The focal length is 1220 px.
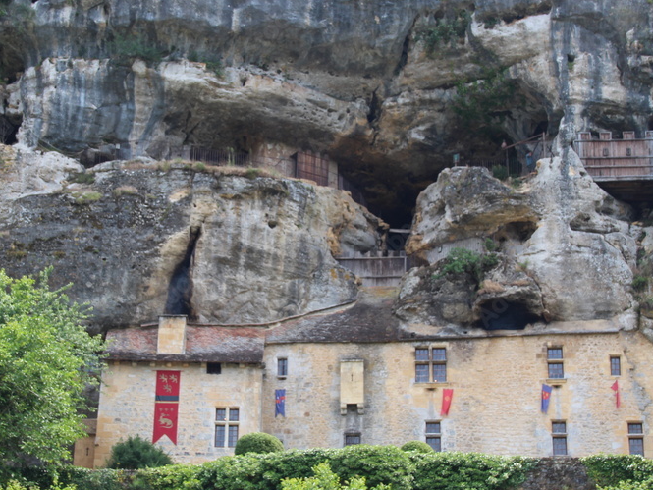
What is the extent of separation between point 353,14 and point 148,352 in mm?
14885

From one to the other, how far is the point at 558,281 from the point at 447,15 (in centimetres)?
1133

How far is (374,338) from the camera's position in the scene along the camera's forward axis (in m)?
34.4

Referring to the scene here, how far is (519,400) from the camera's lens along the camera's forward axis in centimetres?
3286

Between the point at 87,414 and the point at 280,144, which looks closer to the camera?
the point at 87,414

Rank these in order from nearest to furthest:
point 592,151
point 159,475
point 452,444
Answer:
point 159,475 < point 452,444 < point 592,151

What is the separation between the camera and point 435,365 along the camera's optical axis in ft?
110

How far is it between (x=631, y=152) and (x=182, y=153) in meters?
15.1

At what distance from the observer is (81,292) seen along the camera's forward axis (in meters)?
36.0

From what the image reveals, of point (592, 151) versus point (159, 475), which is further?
point (592, 151)

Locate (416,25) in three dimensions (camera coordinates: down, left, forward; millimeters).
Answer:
(-7588, -3114, 42130)

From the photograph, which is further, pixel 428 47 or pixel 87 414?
pixel 428 47

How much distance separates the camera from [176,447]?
3252 cm

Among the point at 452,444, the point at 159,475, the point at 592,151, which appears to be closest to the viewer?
the point at 159,475

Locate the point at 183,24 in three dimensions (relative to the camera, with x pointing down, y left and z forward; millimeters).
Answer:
(-7476, 4852, 41139)

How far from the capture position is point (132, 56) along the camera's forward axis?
4121 centimetres

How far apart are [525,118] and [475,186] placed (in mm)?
5700

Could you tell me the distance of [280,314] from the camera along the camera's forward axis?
37270 millimetres

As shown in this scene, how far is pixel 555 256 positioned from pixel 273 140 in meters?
12.1

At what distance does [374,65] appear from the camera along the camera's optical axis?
42804mm

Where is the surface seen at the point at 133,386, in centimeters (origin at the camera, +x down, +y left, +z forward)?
(387, 529, 3313)

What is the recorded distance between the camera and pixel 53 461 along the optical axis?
26.8 m

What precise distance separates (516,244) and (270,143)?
34.5ft
